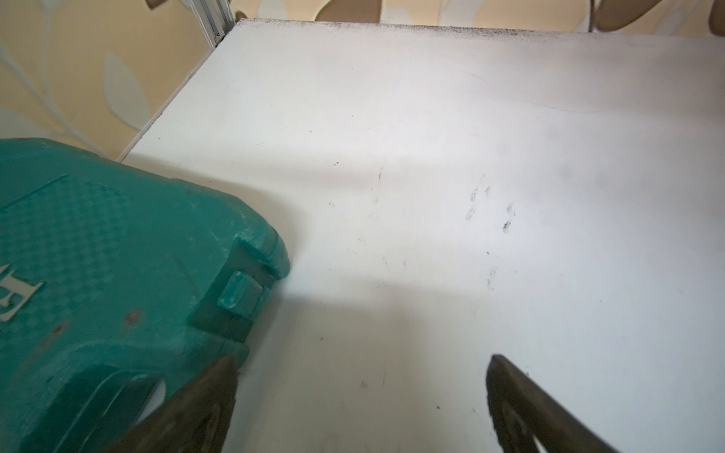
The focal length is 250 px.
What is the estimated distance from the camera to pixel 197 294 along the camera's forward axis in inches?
3.97

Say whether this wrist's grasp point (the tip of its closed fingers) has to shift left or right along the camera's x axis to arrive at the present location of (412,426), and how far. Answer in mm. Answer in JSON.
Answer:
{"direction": "right", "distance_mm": 24}

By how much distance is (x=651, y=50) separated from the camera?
0.276 meters

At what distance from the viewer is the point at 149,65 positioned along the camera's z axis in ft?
0.856

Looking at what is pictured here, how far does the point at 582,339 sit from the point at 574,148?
0.143m

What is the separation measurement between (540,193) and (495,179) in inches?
1.21

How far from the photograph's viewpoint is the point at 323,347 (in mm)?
137

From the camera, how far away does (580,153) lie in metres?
0.199

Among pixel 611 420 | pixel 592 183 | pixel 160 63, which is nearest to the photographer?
pixel 611 420

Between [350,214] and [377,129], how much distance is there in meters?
0.087

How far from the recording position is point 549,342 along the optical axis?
13.4cm

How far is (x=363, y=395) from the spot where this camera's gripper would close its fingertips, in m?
0.042

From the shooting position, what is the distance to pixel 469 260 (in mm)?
158

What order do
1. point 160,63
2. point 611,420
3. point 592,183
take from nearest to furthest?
point 611,420 → point 592,183 → point 160,63

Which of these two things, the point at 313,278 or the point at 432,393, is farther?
the point at 313,278

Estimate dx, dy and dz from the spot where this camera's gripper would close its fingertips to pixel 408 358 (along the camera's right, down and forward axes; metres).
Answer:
(0.025, 0.015, 0.038)

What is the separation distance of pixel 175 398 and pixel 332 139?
186 mm

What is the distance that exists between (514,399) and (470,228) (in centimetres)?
10.6

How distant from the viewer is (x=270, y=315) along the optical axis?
14.5 cm

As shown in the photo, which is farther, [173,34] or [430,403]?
[173,34]

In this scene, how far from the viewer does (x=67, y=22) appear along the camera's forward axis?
0.202 m

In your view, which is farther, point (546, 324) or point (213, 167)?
point (213, 167)

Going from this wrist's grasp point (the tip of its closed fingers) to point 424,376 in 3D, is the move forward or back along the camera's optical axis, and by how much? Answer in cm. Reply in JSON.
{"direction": "forward", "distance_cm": 3.4}

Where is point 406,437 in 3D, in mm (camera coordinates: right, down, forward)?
(21, 92, 118)

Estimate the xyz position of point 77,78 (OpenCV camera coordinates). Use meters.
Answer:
(-0.240, -0.116, 0.214)

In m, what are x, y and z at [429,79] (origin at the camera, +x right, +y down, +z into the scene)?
(0.070, -0.139, 0.258)

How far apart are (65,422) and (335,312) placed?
10.7 cm
